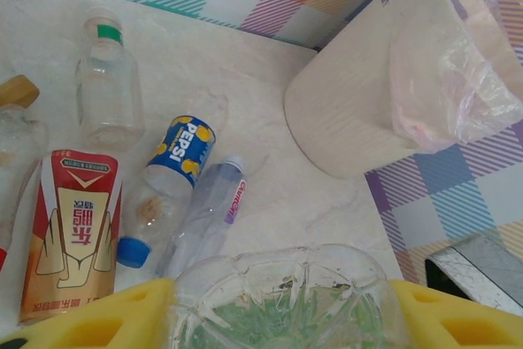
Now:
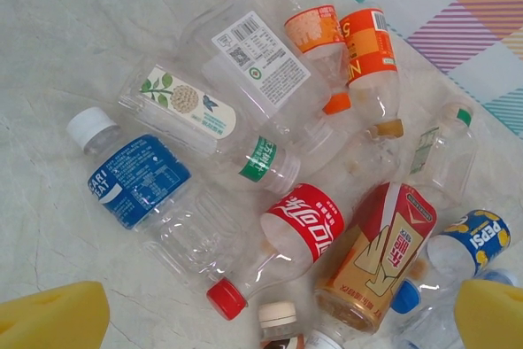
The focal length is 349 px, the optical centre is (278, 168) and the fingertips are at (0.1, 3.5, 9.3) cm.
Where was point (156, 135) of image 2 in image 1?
out of view
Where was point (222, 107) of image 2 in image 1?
out of view
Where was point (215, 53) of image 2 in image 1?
out of view
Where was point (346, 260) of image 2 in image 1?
[28, 275]
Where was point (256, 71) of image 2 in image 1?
out of view
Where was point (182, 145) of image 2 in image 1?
out of view
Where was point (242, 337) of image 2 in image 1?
out of view
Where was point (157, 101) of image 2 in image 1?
out of view
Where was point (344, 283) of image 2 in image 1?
[35, 302]
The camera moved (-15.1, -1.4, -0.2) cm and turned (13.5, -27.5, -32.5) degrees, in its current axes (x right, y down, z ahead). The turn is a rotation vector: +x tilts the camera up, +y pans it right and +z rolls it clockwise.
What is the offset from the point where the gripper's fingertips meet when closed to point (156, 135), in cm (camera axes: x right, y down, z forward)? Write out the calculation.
Same point in image 1: out of view, so can't triangulate
Depth ≈ 27.5 cm
Right of the camera = (x − centre x) × depth / focal length = (156 − 278) × 27.5 / 349 = -9.6 cm
Down from the camera = (y − centre y) × depth / focal length = (135 − 168) × 27.5 / 349 = -2.6 cm
From the fingertips = (right, down, depth) − fingertips = (-9.6, -2.6, 27.5) − (0.1, 3.5, 9.3) = (-9.7, -6.1, 18.2) cm
Between the fingers? no
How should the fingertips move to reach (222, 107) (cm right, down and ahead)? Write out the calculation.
Same point in image 1: out of view, so can't triangulate
Depth ≈ 28.7 cm
Right of the camera = (x − centre x) × depth / focal length = (222 − 278) × 28.7 / 349 = -4.6 cm
Down from the camera = (y − centre y) × depth / focal length = (107 − 168) × 28.7 / 349 = -5.0 cm
From the fingertips = (right, down, depth) − fingertips = (-4.6, -5.0, 28.7) − (0.1, 3.5, 9.3) = (-4.7, -8.5, 19.4) cm
Between the fingers? no
